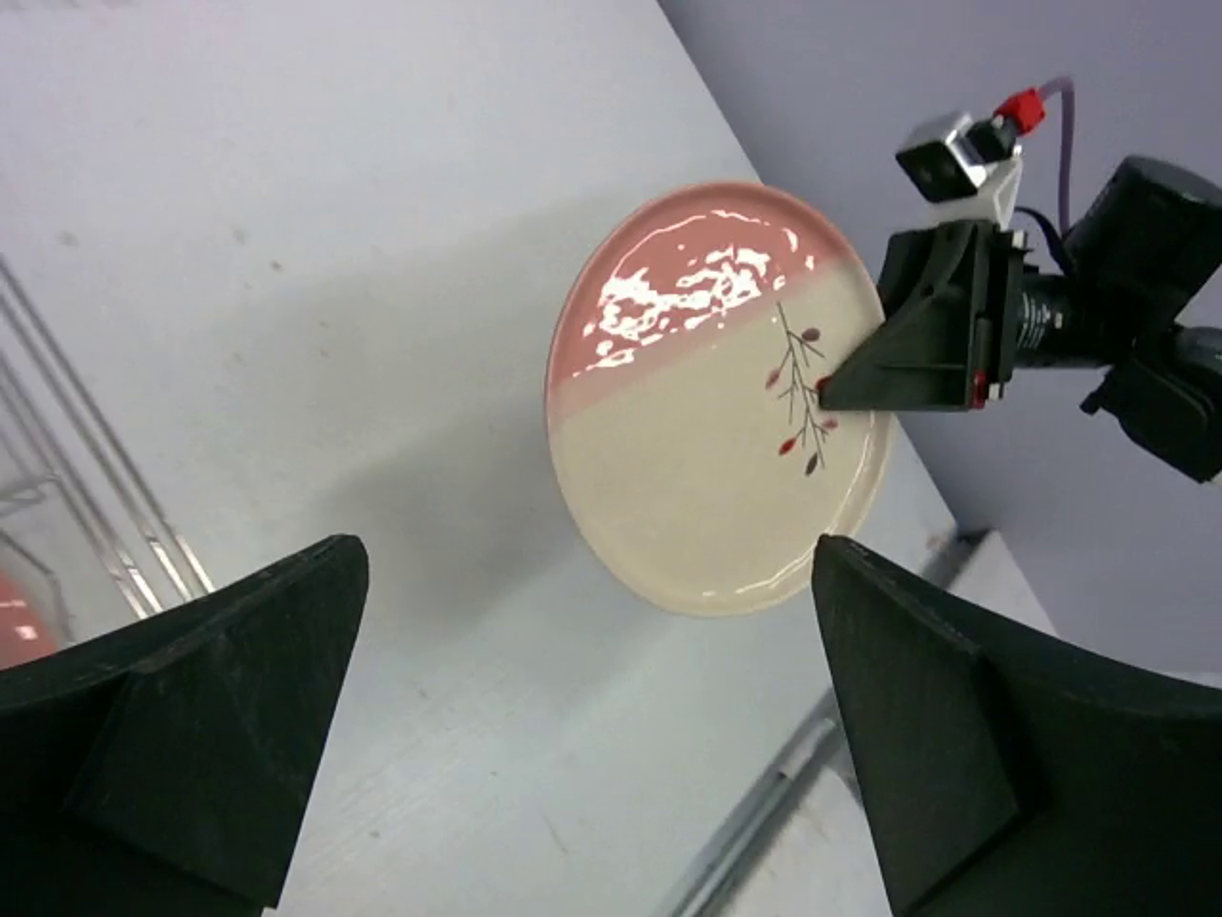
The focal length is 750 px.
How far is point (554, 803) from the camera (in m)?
0.471
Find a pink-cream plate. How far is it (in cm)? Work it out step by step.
Position in the image: (707, 472)
Edges: (695, 187), (739, 612)
Size in the image = sqrt((739 - 695)**2 + (612 - 187)**2) = 427 px
Actual size ~ 19.6 cm
Distance = focal length * actual size / size in the image = 750 * 19.6 / 427 = 34.4 cm
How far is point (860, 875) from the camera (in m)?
0.579
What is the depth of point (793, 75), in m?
0.778
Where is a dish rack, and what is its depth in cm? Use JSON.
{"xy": [83, 520], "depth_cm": 37.3}
